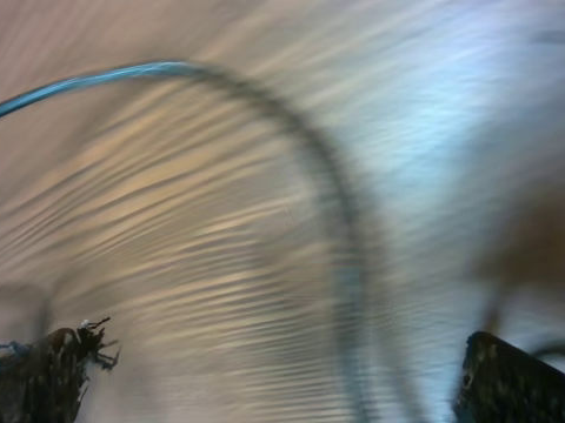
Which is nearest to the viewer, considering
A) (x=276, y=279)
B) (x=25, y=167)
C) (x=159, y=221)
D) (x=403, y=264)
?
(x=403, y=264)

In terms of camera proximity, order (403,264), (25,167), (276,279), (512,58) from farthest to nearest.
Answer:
1. (25,167)
2. (276,279)
3. (403,264)
4. (512,58)

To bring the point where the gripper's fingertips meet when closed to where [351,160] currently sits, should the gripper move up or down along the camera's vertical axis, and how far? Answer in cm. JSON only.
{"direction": "up", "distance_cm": 5.3}

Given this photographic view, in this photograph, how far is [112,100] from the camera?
186 millimetres

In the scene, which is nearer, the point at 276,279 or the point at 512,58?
the point at 512,58

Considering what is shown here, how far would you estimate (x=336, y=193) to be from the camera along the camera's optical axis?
14.0cm

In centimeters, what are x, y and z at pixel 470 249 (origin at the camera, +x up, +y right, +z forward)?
(-1.2, 6.0, 12.2)

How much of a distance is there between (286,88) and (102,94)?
0.10 m

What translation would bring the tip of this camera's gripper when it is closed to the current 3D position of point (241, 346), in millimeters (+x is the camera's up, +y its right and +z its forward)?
(-26, -17, 75)

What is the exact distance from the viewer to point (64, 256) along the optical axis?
0.726ft

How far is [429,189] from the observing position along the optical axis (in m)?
0.12

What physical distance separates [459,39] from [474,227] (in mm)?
58

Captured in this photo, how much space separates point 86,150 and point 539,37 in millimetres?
199

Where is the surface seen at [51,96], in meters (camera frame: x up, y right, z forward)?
(0.063, -0.127, 0.207)

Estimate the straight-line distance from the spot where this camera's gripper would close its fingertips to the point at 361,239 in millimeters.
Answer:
57

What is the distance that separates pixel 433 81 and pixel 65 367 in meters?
0.13

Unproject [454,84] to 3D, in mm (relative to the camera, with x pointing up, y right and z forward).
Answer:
(39, 53, 117)

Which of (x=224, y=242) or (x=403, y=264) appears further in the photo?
(x=224, y=242)

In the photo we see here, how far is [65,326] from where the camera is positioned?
23.1cm

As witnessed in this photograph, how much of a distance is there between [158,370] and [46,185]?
0.12 meters

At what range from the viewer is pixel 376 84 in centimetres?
12.8

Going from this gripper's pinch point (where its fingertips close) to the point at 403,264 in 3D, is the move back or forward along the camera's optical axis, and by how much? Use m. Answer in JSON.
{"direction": "forward", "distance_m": 0.037}

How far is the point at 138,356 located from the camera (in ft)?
0.67

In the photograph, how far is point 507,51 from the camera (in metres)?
0.11

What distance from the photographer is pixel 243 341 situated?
0.555ft

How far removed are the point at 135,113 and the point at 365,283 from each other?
13.0cm

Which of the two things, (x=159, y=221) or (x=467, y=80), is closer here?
(x=467, y=80)
